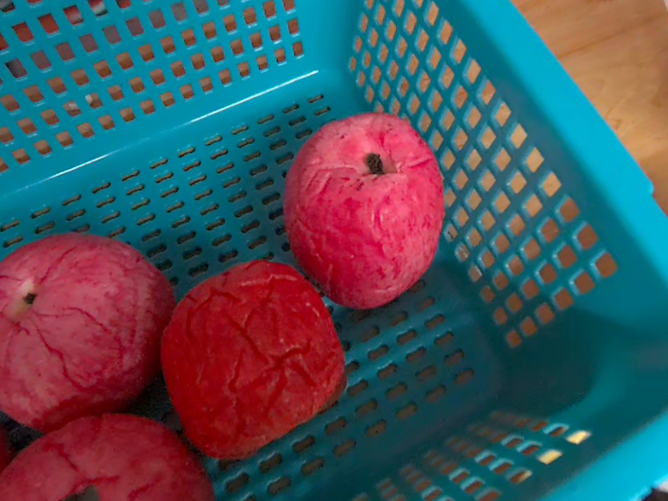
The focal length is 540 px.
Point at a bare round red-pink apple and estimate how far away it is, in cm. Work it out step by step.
Pixel: (63, 318)
Endpoints: (1, 262), (137, 397)
Size in pixels = sqrt((137 - 1)^2 + (397 - 262)^2) = 192 px
True size: about 6.8 cm
Distance from the camera = focal length * true size / size in pixels = 540 * 6.8 / 192 = 19.1 cm
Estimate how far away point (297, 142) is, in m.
0.294
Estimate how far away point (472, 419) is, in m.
0.232
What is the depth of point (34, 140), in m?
0.261
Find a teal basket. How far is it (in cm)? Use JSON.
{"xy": [90, 67], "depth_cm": 25.0}
